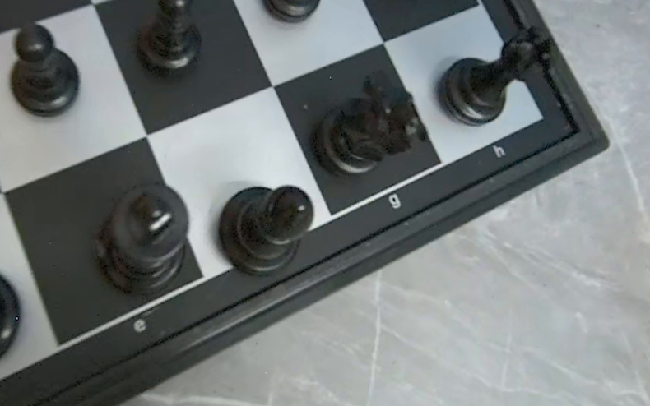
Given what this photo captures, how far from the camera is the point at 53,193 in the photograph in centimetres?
12.0

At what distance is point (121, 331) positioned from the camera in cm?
12.0

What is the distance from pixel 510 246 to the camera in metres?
0.18

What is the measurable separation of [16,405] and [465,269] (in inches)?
5.04

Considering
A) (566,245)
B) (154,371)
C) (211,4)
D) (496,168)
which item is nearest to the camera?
(154,371)

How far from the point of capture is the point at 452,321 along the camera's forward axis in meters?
0.17

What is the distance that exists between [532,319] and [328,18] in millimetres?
104

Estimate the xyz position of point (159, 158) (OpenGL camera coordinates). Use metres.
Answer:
(-0.041, 0.010, -0.131)

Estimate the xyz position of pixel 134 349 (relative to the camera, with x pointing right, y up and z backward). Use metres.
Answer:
(-0.043, -0.031, -0.120)

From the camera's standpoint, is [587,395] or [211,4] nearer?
[211,4]

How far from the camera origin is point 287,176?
0.14m

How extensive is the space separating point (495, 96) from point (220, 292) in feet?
0.28

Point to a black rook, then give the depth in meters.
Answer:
[477, 91], 0.154 meters

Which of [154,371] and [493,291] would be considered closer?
[154,371]

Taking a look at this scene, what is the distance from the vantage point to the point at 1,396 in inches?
4.29

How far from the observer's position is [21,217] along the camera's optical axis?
0.12 metres

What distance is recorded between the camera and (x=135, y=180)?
0.13 m

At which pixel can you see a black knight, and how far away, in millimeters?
(366, 131), 131 millimeters

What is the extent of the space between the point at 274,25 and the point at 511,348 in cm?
11.2
